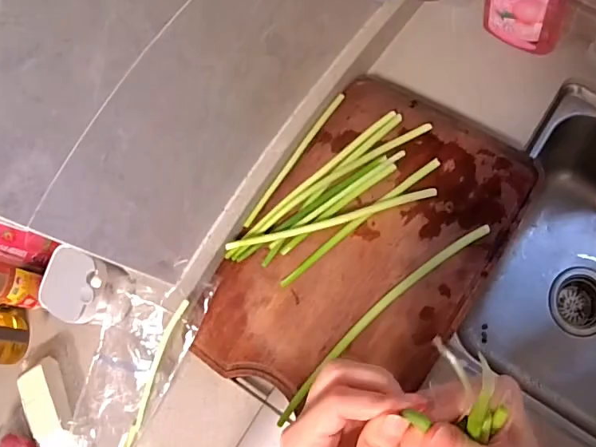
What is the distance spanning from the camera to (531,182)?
49.9 centimetres

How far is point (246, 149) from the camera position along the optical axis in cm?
54.9

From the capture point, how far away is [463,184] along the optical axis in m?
0.52

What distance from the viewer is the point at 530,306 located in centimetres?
68.4

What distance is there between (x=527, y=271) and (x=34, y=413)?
758mm

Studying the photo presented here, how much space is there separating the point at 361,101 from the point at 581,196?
393 mm

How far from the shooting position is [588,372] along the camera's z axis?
2.082 ft

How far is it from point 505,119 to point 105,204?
0.46 meters

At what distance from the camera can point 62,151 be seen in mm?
339

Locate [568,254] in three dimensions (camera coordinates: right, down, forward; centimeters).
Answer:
(42.4, 3.8, 68.8)

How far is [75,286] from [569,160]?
2.344ft

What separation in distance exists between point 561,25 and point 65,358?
0.83 m

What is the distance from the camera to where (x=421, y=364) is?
0.48 meters

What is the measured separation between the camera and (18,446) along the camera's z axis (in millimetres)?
565

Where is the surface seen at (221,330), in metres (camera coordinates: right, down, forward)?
(-0.089, 0.120, 0.548)

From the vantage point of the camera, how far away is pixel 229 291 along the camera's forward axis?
0.56m

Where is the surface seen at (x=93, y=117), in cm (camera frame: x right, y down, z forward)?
(-15.8, -8.6, 34.8)

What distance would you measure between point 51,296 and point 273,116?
1.129ft
